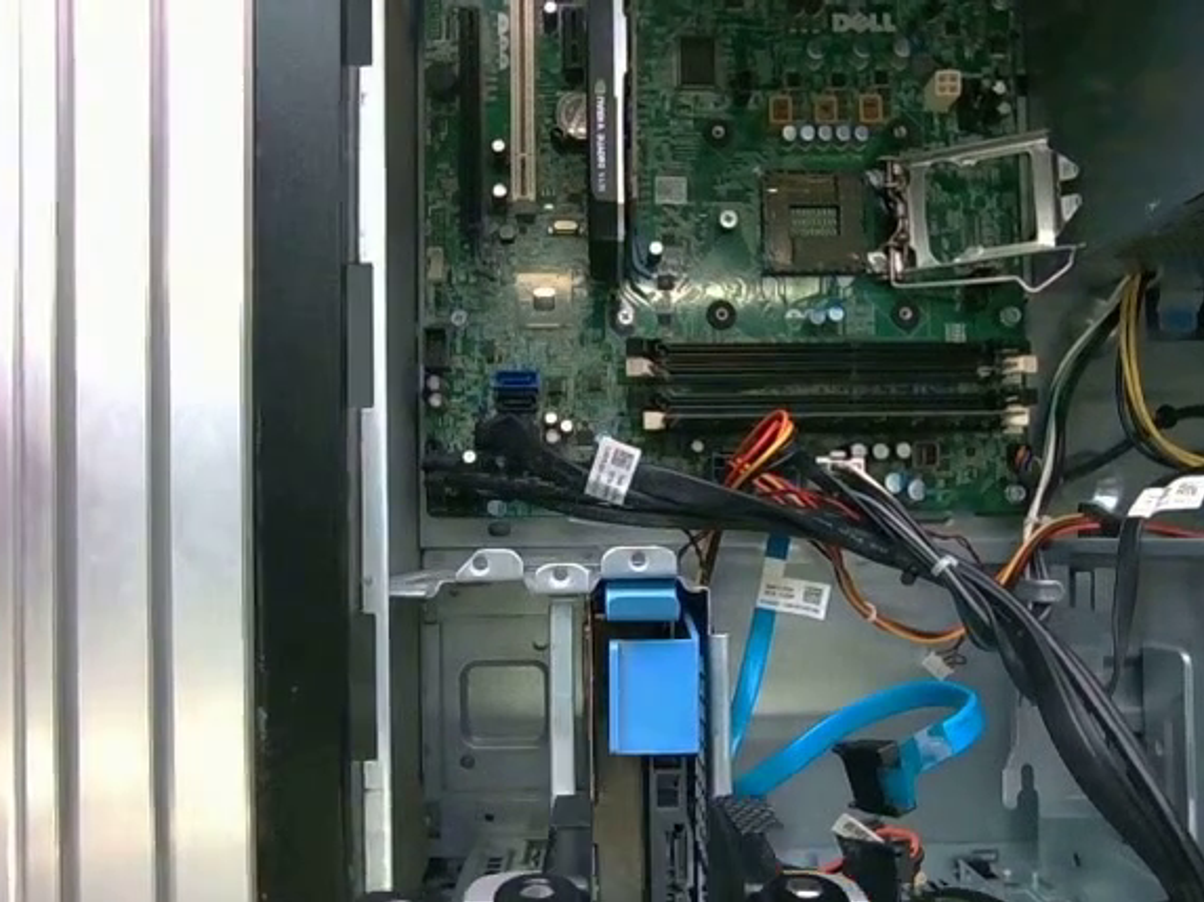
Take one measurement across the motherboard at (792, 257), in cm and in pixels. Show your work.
True size ≈ 22.5 cm
Edges: (423, 257), (992, 257)
Size in the image = 992 − 423 = 569 px
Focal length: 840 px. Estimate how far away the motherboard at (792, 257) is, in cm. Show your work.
Depth = focal length × true size / size in the image = 840 × 22.5 / 569 = 33.2 cm
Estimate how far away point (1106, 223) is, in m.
0.300
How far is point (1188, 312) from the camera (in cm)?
35.2
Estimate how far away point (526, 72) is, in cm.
32.7
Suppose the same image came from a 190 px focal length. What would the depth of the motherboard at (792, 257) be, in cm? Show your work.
Depth = focal length × true size / size in the image = 190 × 22.5 / 569 = 7.5 cm
